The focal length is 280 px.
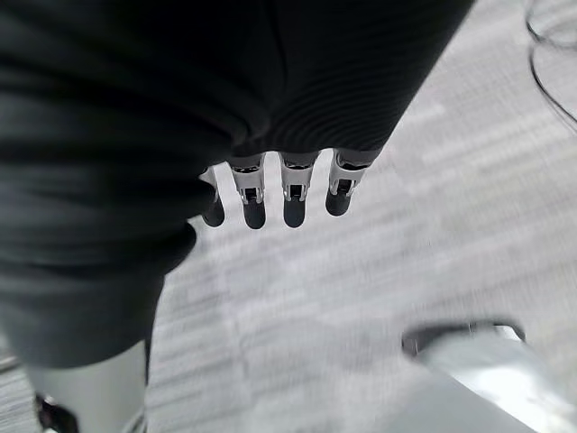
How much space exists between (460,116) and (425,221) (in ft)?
0.819

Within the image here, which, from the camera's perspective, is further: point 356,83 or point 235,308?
point 235,308

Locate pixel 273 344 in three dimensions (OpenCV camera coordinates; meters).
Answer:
(-0.002, 0.238, 0.597)

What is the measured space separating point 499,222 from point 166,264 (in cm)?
67.6

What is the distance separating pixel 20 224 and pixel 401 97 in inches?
3.54

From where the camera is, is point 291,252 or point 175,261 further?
point 291,252

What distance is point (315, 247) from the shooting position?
62.1 cm

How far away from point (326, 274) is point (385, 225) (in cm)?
16.0

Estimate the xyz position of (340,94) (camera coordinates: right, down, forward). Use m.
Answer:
(0.015, -0.032, 0.066)

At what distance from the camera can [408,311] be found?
549 millimetres

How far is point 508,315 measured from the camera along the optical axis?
496mm

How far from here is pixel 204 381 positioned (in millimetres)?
605

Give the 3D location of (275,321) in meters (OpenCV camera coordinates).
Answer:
(0.001, 0.194, 0.605)

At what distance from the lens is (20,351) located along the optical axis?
0.211 feet

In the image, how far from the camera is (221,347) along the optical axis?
61.7 cm

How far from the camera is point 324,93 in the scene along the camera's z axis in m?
0.065

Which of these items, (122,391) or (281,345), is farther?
(281,345)

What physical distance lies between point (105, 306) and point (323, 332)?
0.569 metres

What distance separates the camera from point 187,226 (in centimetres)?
7.1

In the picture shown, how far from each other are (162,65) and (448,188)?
0.664 m

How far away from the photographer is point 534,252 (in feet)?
1.743
